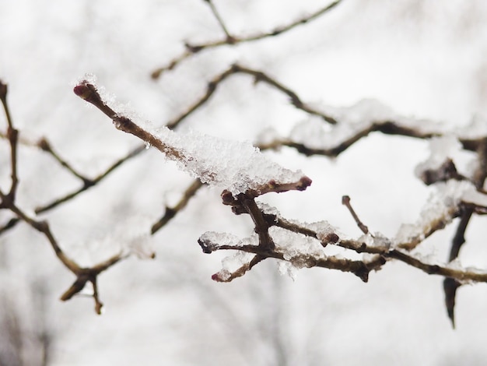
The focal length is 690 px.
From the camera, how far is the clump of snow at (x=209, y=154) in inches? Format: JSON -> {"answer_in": 9.3}
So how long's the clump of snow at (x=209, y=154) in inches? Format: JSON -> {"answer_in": 3.1}
